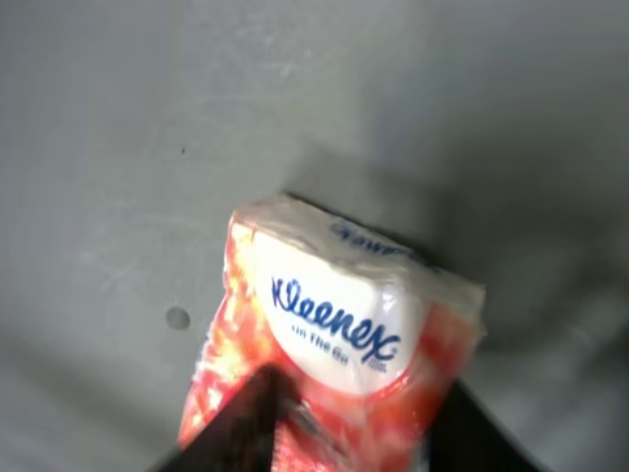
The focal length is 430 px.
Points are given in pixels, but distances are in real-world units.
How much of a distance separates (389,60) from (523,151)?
35 mm

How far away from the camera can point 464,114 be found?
0.09 m

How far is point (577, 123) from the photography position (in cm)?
8.5

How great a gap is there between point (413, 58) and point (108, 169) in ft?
0.25

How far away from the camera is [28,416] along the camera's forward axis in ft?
0.47

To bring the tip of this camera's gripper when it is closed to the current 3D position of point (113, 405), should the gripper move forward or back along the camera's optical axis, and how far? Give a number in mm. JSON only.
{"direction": "forward", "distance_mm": 39}

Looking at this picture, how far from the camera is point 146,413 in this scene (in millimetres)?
133

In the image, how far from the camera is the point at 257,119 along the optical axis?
98mm

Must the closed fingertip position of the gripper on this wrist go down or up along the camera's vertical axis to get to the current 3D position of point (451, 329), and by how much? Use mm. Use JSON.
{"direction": "up", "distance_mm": 17}

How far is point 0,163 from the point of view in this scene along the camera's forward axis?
0.379 feet

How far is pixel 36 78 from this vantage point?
0.348 ft

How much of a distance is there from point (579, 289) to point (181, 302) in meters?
0.10

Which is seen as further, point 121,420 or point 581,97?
point 121,420

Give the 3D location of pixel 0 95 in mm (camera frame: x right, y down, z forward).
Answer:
(-75, -34, 110)

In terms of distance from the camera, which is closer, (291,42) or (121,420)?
(291,42)

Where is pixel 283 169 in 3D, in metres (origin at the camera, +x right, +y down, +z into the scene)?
(-0.007, -0.015, 0.100)

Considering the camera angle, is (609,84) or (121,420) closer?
(609,84)

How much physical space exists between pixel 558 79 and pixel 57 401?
6.46 inches

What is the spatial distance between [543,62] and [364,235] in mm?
51

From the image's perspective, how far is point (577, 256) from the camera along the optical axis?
0.09m

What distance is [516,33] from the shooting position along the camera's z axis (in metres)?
0.08

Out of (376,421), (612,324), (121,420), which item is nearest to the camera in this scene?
(376,421)

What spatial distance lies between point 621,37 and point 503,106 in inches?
1.01

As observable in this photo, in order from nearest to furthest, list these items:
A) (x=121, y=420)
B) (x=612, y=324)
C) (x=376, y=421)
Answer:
(x=376, y=421) → (x=612, y=324) → (x=121, y=420)

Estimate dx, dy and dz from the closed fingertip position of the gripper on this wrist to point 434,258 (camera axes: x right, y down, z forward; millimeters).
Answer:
(20, -29, 3)

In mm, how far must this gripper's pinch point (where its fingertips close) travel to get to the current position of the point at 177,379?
57

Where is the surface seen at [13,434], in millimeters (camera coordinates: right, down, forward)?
(-97, 65, 147)
